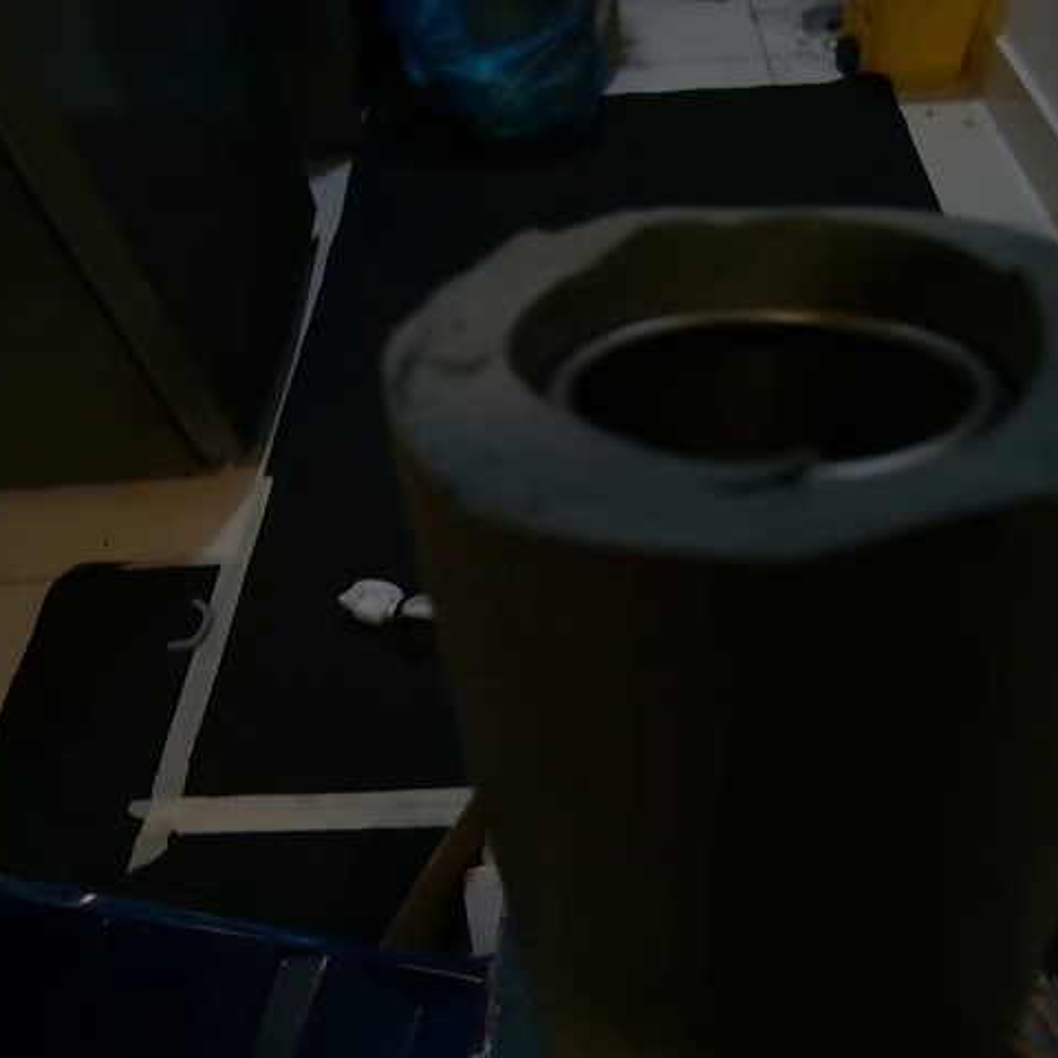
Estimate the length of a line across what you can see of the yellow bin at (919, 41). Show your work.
True size ≈ 21.1 cm
Opposite edges: (845, 41), (968, 41)
Apparent size = 968 - 845 = 123 px
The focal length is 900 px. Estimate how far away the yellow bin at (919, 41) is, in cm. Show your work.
Distance from the camera = focal length · true size / apparent size = 900 · 21.1 / 123 = 154.4 cm
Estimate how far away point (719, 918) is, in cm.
7.3
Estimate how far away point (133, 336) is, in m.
0.894
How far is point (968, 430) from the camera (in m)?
0.068
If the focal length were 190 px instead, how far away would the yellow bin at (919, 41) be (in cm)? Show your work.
Distance from the camera = focal length · true size / apparent size = 190 · 21.1 / 123 = 32.6 cm
